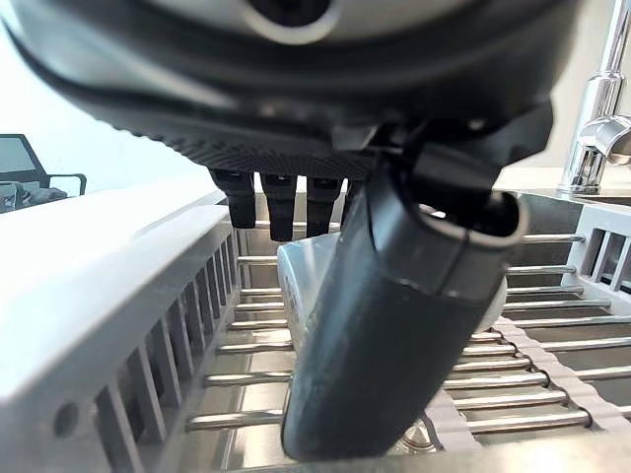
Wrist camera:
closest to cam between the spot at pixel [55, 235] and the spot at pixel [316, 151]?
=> The spot at pixel [316, 151] is closest.
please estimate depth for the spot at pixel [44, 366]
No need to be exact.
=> The depth is 72 mm.
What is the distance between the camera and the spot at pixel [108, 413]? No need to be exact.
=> Maybe 90 mm.
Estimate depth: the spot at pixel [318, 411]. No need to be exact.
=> 72 mm.
